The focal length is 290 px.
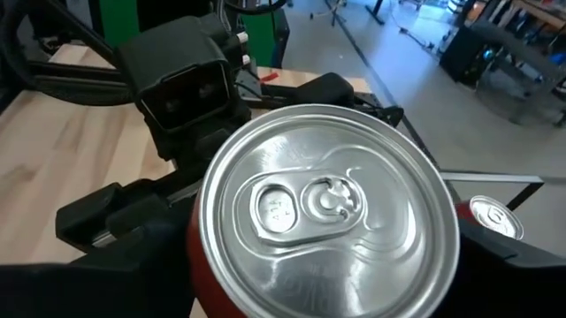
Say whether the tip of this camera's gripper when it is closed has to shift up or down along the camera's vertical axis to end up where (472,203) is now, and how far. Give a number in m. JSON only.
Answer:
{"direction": "down", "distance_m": 0.031}

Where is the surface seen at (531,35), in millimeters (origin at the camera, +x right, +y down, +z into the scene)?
(2622, -1260, 2967)

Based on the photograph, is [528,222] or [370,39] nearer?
[528,222]

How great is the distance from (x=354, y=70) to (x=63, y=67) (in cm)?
259.8

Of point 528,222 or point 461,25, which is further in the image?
point 461,25

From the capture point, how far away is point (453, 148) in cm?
216.4

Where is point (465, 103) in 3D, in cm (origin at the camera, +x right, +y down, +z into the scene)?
(180.8, -51.3, 277.6)

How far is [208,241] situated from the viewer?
6.2 cm

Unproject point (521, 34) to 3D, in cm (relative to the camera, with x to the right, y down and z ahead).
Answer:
(258.4, -131.1, 304.0)

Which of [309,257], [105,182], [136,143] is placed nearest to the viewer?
[309,257]

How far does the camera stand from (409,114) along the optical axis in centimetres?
241.3

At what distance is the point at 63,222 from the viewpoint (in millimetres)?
142

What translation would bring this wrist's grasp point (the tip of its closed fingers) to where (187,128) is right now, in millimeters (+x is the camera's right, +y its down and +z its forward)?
(-65, -35, 57)

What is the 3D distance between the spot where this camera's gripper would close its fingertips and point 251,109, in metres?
0.54

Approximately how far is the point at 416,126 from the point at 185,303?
98.14 inches

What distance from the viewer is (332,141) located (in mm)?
75

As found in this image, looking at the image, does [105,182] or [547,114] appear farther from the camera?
[547,114]

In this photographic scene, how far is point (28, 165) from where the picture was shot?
16.47 inches

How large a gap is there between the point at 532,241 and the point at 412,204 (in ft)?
7.33

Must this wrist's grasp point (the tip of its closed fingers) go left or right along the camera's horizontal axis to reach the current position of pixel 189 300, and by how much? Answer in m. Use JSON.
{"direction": "left", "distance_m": 0.037}

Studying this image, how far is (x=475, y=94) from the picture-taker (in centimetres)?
297.7

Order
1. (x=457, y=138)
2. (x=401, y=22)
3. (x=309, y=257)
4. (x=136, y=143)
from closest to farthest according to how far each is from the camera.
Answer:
(x=309, y=257) → (x=136, y=143) → (x=457, y=138) → (x=401, y=22)

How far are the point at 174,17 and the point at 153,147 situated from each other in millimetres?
354

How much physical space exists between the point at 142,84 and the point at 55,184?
1.269 feet

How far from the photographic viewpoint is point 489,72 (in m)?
3.18

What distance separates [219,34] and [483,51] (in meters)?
3.76

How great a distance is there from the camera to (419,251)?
64mm
